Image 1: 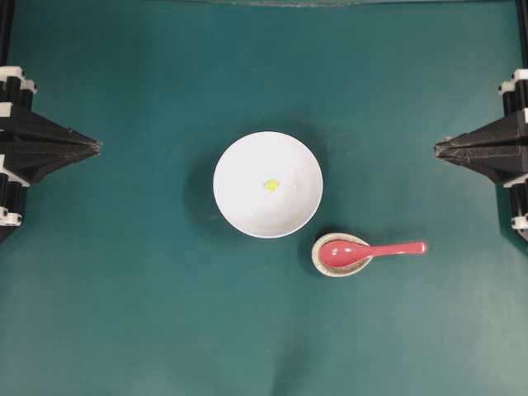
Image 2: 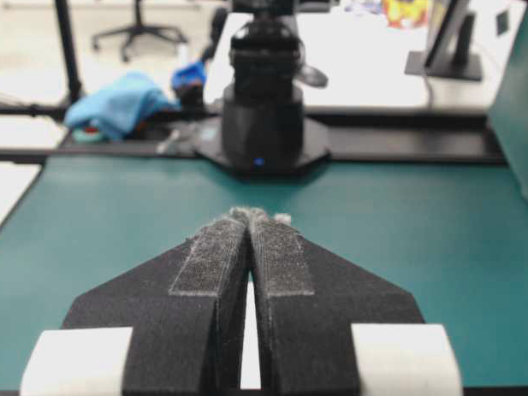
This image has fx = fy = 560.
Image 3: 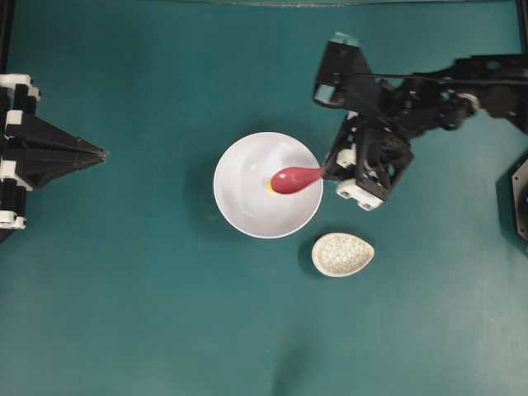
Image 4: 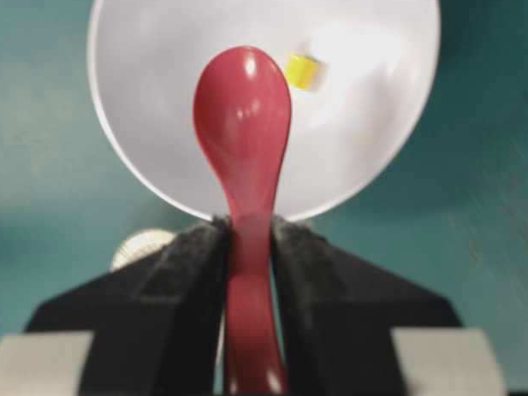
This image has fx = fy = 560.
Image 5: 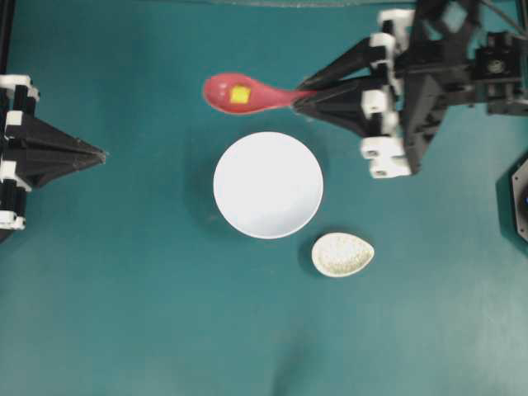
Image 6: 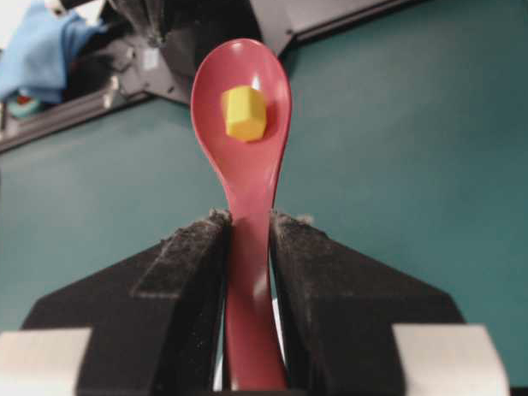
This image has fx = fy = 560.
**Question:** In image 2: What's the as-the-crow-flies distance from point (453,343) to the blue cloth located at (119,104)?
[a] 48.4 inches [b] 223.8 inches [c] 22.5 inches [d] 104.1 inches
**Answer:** c

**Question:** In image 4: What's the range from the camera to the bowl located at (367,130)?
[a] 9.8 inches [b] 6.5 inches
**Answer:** a

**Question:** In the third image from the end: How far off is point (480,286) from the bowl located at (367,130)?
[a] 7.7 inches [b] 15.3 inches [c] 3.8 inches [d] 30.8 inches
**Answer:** c

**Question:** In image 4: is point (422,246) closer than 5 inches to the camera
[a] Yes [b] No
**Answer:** b

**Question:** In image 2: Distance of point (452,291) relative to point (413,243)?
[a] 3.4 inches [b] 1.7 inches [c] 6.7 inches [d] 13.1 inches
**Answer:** a

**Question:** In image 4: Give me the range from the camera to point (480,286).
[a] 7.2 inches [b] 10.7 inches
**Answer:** b

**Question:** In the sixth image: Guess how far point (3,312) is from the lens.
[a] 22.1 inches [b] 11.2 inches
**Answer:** a

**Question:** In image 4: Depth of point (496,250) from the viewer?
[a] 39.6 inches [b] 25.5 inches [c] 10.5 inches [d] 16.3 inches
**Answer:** c

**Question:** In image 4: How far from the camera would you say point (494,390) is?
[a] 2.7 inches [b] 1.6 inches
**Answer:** a

